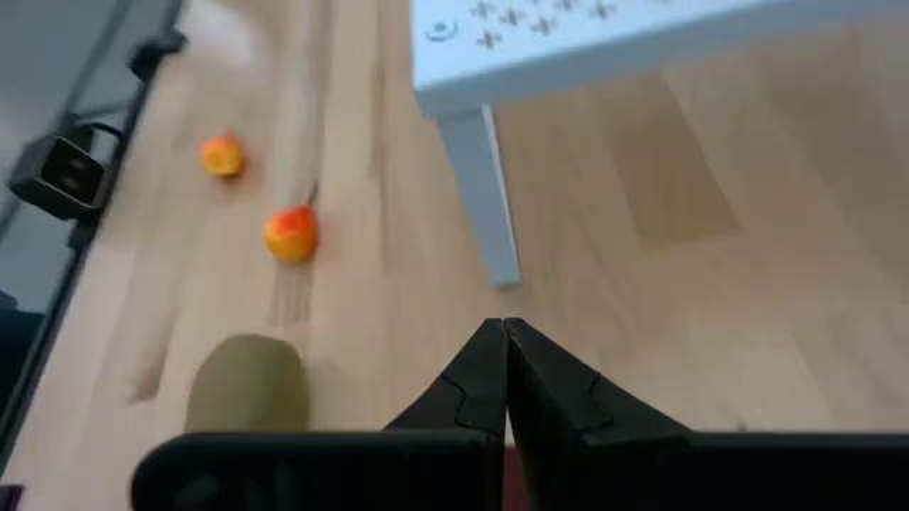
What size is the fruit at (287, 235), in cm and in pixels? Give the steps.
Physical size ≈ 3.0 cm
Edges: (264, 237), (316, 233)
Apparent size = sqrt((316 - 264)^2 + (237 - 233)^2) = 52 px
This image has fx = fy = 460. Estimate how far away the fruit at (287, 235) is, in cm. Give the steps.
Depth = focal length * physical size / apparent size = 460 * 3.0 / 52 = 26.5 cm
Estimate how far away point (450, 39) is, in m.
0.14
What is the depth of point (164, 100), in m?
0.41
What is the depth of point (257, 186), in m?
0.33
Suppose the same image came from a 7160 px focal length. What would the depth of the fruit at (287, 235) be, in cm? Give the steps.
Depth = focal length * physical size / apparent size = 7160 * 3.0 / 52 = 413.1 cm
